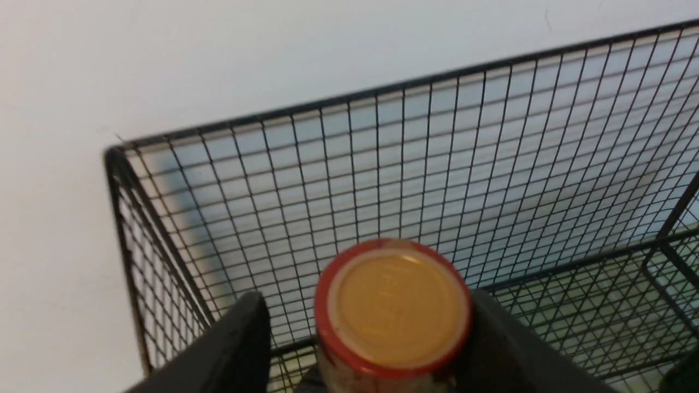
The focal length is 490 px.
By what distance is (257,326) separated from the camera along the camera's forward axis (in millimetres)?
103

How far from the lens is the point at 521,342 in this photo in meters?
0.09

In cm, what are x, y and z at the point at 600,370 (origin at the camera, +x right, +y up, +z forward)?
(19.3, -13.1, 38.6)

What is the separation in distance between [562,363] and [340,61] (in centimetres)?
19.2

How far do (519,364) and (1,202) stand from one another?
0.27m

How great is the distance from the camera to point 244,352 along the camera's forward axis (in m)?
0.09

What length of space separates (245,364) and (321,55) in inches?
6.97

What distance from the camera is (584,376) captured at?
7.8 cm

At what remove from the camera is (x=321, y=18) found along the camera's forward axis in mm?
227

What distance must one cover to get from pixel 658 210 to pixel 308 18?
1.236 feet

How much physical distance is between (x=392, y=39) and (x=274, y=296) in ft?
0.70

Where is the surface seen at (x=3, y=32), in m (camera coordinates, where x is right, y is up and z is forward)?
(-0.140, 0.069, 0.198)

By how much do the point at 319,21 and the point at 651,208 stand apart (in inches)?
14.83

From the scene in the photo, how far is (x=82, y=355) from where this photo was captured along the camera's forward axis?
356 mm

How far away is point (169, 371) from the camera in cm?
8.0

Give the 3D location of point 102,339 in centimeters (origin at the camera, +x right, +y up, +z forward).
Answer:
(-17.6, -9.7, 35.0)

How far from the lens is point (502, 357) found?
0.288ft

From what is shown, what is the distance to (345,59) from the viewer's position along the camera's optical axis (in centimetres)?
24.4
